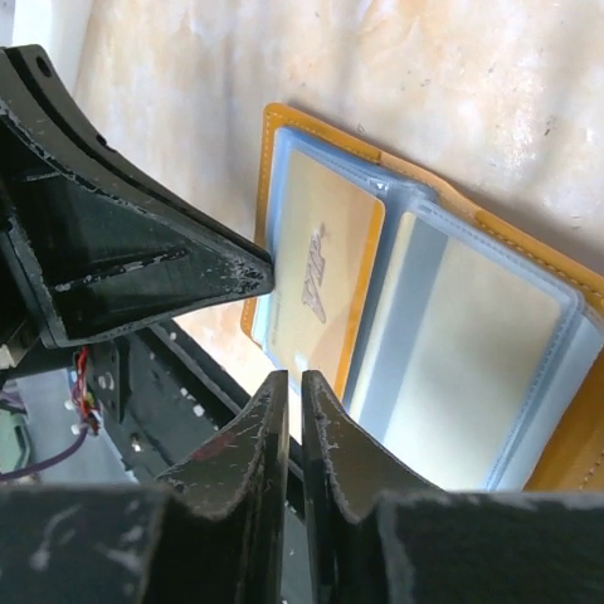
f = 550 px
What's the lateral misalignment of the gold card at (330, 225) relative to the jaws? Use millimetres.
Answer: 11 mm to the right
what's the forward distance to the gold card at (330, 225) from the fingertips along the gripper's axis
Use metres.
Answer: 0.056 m
